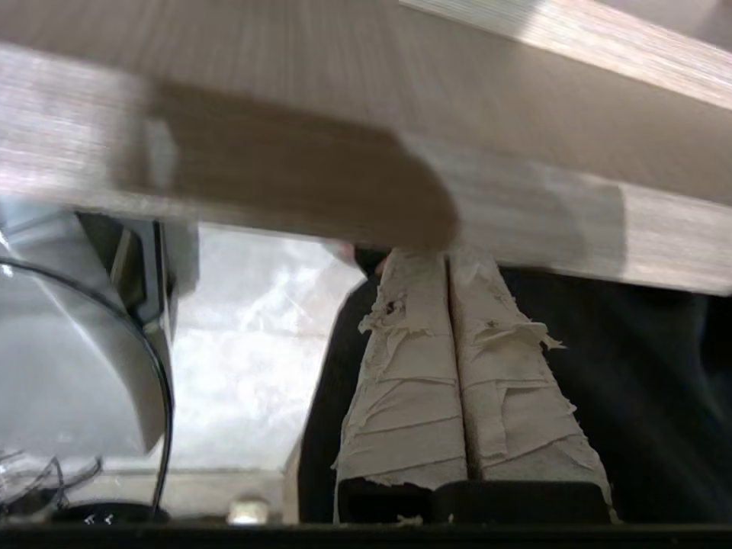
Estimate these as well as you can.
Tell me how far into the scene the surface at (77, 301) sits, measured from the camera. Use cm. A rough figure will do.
41 centimeters.

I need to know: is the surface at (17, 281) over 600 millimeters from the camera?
No.

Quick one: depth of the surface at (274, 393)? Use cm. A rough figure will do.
89 centimeters.

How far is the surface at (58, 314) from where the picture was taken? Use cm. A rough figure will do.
41 centimeters.

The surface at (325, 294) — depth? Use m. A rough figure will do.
0.81 meters.

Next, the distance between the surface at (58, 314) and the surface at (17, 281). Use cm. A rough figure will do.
4 centimeters.

